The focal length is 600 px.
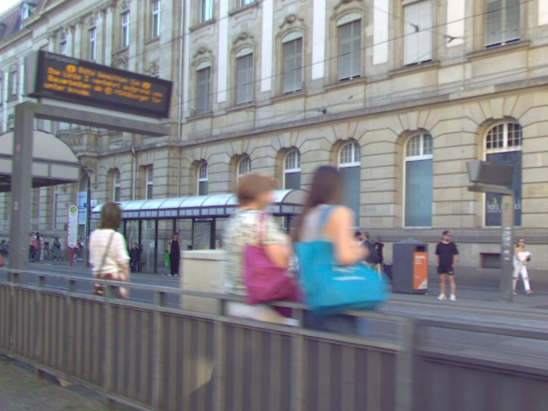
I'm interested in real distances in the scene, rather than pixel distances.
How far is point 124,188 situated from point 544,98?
24.3m

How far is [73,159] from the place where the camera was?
35.2ft

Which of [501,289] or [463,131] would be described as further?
[463,131]

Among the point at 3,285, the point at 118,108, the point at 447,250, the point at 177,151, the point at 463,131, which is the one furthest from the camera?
the point at 177,151

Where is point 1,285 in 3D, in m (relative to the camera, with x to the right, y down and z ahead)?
(-2.77, 0.81, 6.53)

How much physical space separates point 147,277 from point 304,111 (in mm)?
9212

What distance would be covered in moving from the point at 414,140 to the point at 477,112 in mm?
2978

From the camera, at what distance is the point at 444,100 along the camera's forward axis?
20001mm

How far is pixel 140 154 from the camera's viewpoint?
34.4m

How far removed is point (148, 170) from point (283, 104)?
11.3m

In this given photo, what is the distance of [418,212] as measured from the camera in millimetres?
21884

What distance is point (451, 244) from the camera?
14220 mm

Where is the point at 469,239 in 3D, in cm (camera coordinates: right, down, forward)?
(641, 105, 1892)

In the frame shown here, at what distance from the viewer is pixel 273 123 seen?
2705 cm

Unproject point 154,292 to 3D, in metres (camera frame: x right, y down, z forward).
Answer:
(-3.36, 2.44, 17.68)

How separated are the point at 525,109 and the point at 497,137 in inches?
60.3

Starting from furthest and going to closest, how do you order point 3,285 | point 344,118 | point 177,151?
point 177,151 → point 344,118 → point 3,285

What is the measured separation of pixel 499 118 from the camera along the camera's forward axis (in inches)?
736

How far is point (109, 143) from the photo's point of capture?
3715 centimetres

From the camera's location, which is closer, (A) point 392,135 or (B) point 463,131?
(B) point 463,131

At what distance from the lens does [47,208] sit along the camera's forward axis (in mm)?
43273

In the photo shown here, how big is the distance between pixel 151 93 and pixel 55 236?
36.3 m

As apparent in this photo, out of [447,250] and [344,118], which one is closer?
[447,250]
